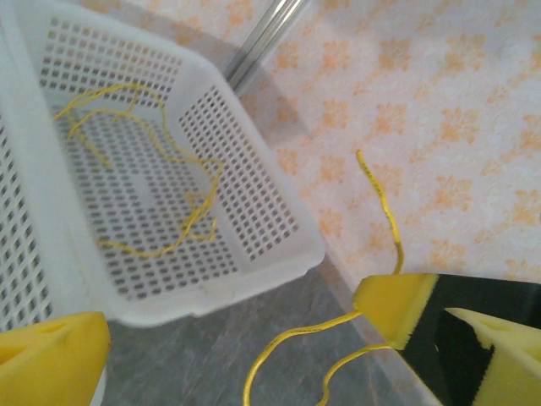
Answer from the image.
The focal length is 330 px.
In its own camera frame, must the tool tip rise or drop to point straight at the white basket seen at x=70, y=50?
up
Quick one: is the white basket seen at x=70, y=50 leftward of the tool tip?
yes
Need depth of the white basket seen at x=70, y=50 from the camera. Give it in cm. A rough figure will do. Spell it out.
thirty-seven centimetres
